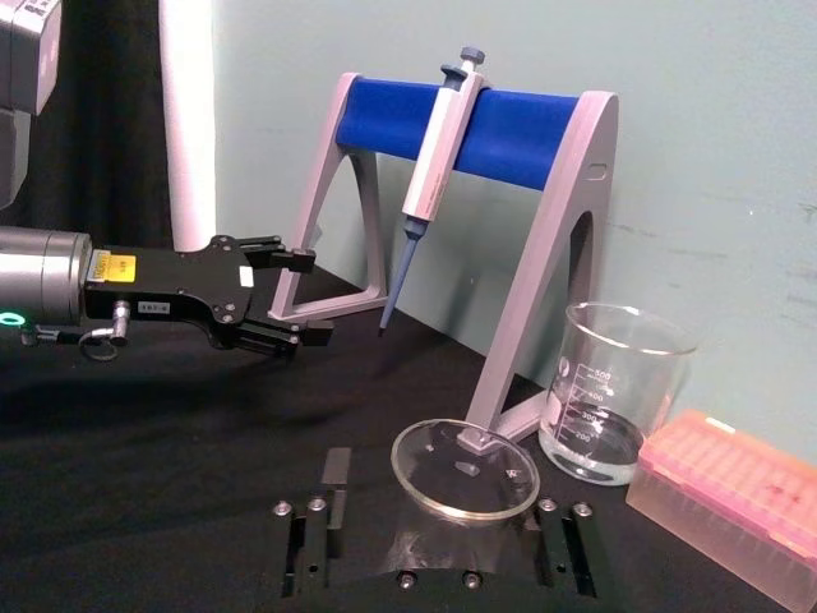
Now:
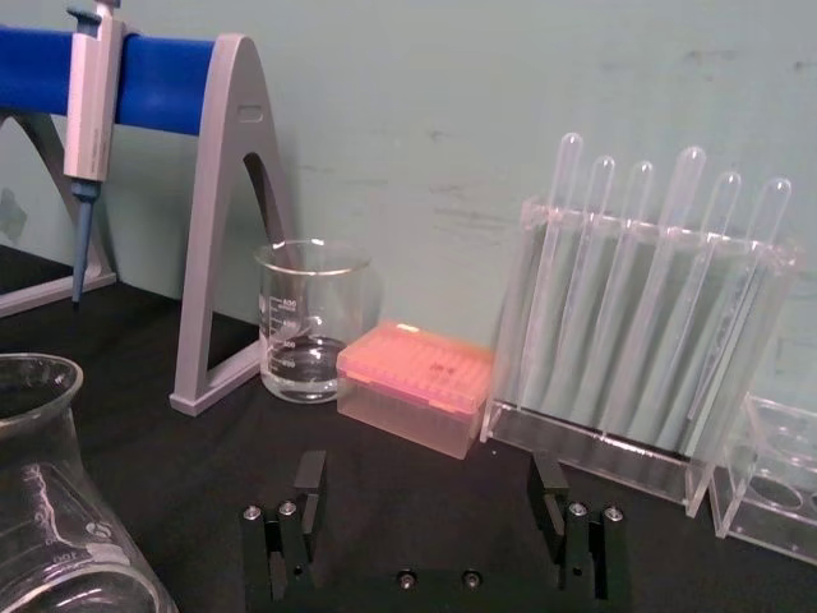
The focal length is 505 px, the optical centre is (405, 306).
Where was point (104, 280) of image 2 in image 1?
[379, 302]
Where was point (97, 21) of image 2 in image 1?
[463, 76]
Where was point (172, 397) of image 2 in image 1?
[460, 437]
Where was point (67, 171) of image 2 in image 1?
[405, 209]
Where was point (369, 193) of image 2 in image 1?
[696, 265]
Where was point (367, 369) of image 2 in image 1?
[678, 467]
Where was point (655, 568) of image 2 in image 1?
out of view
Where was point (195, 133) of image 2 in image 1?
[536, 187]
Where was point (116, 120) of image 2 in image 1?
[454, 167]
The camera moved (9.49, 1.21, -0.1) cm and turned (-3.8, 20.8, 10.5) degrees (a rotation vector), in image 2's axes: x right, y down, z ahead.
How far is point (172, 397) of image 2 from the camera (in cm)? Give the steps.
In image 1: (460, 437)
Lens distortion: small
With the camera's turn undone = (460, 437) rotated by (3.8, -20.8, -10.5) degrees = (296, 409)
Shift in x = 296 − 172 = 124 px
Pixels from centre = 296 − 405 = -109 px
Depth = (focal length × move right − pixels from centre × move ahead) / shift = (505 × 9.49 − (-109) × (-0.1)) / 124 = (4792.45 − 10.9) / 124 = 4781.55 / 124 = 38.6 cm
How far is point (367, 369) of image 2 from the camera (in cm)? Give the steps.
In image 1: (678, 467)
Lens distortion: small
With the camera's turn undone = (678, 467) rotated by (3.8, -20.8, -10.5) degrees = (489, 384)
Shift in x = 489 − 367 = 122 px
Pixels from centre = 489 − 405 = 84 px
Depth = (focal length × move right − pixels from centre × move ahead) / shift = (505 × 9.49 − 84 × (-0.1)) / 122 = (4792.45 − (-8.4)) / 122 = 4800.85 / 122 = 39.4 cm
